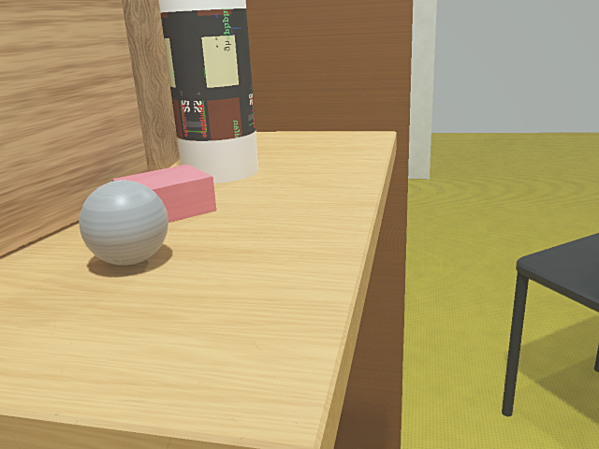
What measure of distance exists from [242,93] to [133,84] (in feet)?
0.31

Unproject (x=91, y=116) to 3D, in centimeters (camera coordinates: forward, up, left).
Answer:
(41.4, 8.4, 16.1)

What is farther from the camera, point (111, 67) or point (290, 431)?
point (111, 67)

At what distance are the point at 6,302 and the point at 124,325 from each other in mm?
82

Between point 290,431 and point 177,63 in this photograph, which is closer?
point 290,431

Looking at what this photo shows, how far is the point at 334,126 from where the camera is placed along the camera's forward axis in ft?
3.10

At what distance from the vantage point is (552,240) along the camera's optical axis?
251.8 centimetres

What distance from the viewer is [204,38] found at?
0.45 m

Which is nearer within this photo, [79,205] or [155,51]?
[79,205]

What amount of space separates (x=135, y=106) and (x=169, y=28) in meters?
0.07

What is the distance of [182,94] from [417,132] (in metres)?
3.10

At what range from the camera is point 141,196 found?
1.049 feet

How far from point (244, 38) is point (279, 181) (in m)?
0.13

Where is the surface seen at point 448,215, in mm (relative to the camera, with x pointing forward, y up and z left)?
(2886, 48, -804)

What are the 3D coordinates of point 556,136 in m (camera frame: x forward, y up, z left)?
(4.475, 0.739, -2.146)

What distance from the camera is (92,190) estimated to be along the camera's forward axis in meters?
0.42

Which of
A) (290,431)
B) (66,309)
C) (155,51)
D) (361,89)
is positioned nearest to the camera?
(290,431)

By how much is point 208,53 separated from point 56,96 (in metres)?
0.13

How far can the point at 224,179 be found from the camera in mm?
499

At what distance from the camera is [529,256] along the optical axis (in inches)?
52.30

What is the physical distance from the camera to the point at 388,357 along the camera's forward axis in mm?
1098

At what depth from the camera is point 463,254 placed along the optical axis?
2.42m

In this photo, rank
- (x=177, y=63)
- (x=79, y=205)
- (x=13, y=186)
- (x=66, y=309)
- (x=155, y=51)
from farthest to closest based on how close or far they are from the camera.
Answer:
(x=155, y=51), (x=177, y=63), (x=79, y=205), (x=13, y=186), (x=66, y=309)
